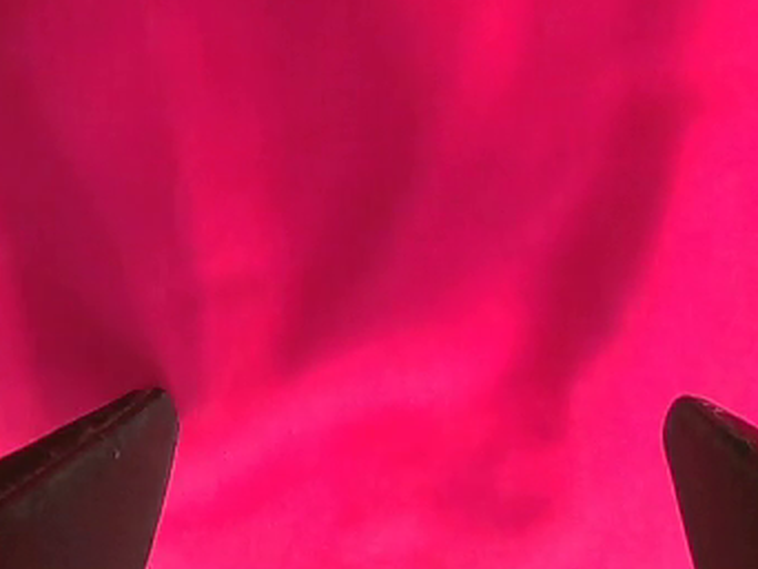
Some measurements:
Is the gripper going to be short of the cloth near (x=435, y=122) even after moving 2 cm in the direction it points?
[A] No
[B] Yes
B
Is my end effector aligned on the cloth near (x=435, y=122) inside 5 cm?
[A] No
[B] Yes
B
